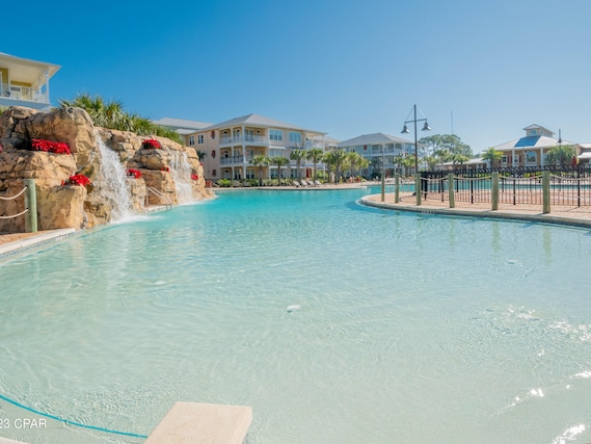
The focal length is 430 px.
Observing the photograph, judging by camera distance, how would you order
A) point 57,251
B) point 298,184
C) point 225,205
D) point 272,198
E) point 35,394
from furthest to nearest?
point 298,184 → point 272,198 → point 225,205 → point 57,251 → point 35,394

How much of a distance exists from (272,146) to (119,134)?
3669 cm

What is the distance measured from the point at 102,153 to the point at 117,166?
175 cm

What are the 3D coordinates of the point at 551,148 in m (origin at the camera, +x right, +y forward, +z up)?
(36.31, 60.76, 10.48)

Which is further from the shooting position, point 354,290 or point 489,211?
point 489,211

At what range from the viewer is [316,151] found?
191ft

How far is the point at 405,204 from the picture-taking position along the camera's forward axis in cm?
2057

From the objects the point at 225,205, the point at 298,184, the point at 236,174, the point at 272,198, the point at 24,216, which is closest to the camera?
the point at 24,216

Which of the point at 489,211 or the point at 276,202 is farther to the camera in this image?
the point at 276,202

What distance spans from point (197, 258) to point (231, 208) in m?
15.0

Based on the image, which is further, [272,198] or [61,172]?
[272,198]

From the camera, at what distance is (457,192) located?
26.8m

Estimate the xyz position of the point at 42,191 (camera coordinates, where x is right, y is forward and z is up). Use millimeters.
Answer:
(-7838, 13564, 933)

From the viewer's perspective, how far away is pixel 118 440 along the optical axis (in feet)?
9.81

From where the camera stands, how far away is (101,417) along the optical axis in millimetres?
3293

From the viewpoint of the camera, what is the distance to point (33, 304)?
6389mm

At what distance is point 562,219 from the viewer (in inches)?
498

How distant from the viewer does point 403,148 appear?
79354 mm

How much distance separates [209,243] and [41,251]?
413 cm

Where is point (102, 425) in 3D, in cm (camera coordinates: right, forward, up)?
(-140, 318, -148)

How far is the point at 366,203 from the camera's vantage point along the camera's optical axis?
2262 centimetres

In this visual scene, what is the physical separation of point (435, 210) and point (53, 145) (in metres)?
14.2

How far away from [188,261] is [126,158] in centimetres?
1662
